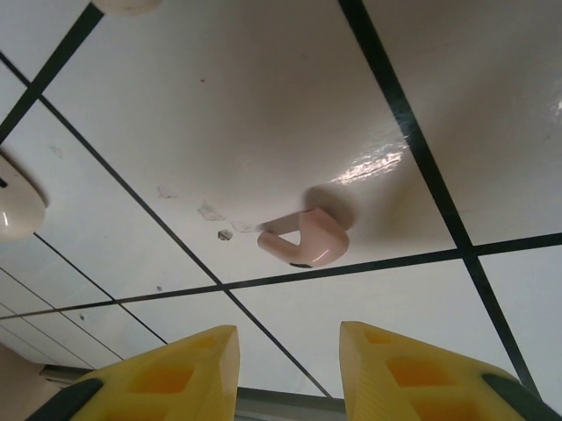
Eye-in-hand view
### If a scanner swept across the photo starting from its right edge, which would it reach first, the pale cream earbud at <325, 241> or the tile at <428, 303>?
the tile

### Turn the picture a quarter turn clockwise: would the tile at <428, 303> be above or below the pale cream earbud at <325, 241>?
below

